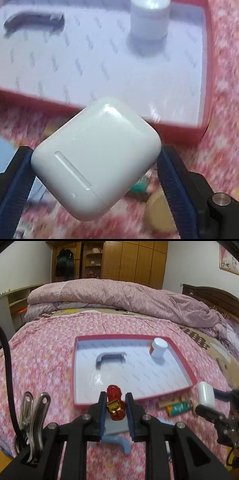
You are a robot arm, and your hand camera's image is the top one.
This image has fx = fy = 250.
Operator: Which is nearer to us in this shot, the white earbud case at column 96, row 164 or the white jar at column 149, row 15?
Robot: The white earbud case is nearer the lens.
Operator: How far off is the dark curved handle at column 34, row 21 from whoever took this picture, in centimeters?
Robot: 29.9 centimeters.
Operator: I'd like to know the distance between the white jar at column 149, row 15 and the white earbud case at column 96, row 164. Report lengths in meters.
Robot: Looks like 0.174 meters.
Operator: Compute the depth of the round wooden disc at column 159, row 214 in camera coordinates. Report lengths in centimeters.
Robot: About 14.9 centimeters from the camera.
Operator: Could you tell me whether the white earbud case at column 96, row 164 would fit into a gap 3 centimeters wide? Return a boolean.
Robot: false
